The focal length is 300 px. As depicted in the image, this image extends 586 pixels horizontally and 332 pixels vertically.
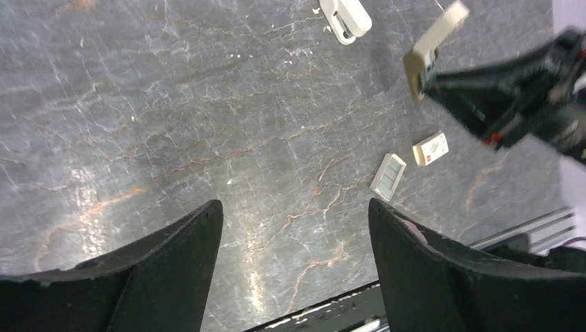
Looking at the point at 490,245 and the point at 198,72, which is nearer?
the point at 198,72

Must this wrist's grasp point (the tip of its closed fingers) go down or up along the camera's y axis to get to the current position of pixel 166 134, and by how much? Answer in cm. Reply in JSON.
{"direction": "up", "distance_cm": 4.9}

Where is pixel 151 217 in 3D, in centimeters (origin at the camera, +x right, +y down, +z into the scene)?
(-13.5, 4.7, 27.5)

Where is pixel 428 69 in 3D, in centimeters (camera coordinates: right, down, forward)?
(14.0, -10.4, 31.9)

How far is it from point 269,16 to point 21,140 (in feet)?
0.83

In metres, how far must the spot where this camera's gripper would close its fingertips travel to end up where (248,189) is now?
0.18

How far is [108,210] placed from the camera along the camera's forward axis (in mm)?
259

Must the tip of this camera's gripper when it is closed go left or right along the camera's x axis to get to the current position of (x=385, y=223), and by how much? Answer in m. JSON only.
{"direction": "right", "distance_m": 0.037}

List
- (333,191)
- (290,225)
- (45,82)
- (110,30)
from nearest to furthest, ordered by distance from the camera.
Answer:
(45,82) → (110,30) → (290,225) → (333,191)

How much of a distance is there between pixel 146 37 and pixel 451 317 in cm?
30.8

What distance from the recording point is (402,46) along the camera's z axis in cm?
42.1

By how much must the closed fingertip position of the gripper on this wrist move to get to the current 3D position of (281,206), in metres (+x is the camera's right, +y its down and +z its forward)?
(-0.016, 0.026, 0.187)

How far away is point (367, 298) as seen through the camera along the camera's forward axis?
39.5cm

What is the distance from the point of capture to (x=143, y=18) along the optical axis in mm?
270

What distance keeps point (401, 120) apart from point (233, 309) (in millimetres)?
322

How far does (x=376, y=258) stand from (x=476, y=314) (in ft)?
0.24

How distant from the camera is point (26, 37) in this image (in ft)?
0.76

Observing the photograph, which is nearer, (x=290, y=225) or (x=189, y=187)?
(x=189, y=187)

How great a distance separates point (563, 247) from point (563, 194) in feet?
0.95

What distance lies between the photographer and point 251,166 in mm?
320

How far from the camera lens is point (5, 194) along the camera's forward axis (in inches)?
8.96

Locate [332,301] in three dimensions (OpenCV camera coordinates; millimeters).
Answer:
(43, 166, 369)

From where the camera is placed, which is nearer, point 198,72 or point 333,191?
point 198,72

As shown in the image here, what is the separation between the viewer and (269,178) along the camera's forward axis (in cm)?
32.9

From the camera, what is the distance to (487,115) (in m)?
0.29

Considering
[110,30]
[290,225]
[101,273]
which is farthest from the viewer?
[290,225]

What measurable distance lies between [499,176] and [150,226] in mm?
567
